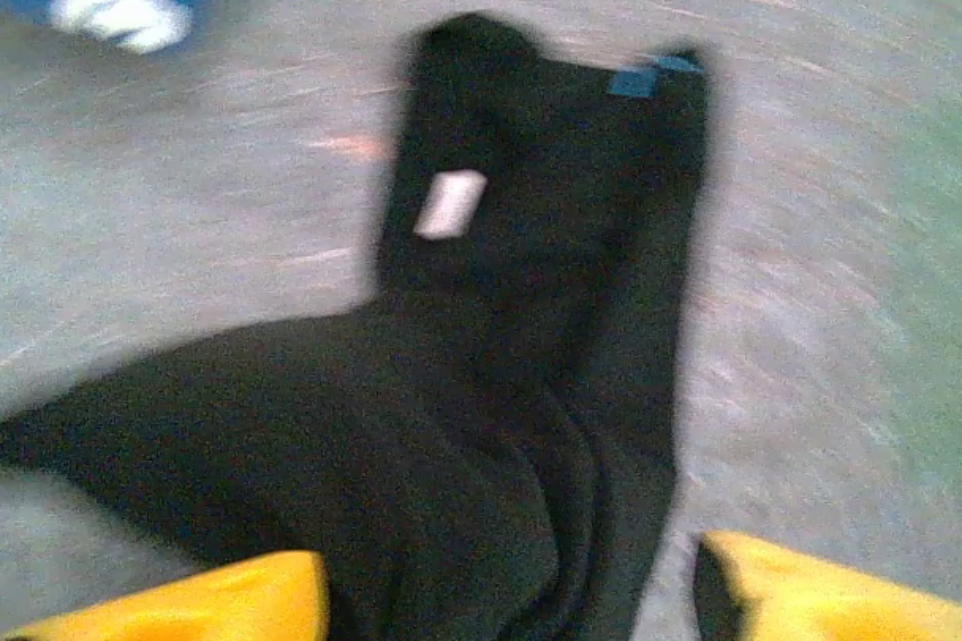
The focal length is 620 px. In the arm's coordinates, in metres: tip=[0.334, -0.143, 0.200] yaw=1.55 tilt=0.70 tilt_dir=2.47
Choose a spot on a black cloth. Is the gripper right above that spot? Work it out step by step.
Black cloth: pixel (461, 437)
Spot straight below the gripper: (338, 474)
Gap right in the picture ≈ 0.050 m
Gap up in the picture ≈ 0.008 m
Picture right, in the arm's axes = (cos(yaw), sin(yaw)) = (cos(1.55), sin(1.55)) = (0.021, 1.000)
Picture up, in the arm's axes = (-sin(yaw), cos(yaw)) = (-1.000, 0.021)
Move = gap right * picture right + gap up * picture up = 0.050 * (0.021, 1.000) + 0.008 * (-1.000, 0.021) = (-0.007, 0.050) m
New position = tip + move = (0.334, -0.143) + (-0.007, 0.050) = (0.327, -0.093) m
Distance to move = sqrt((-0.007)^2 + 0.050^2) = 0.050 m
Lined up (within 0.02 m)? 0.050 >= 0.02, so no
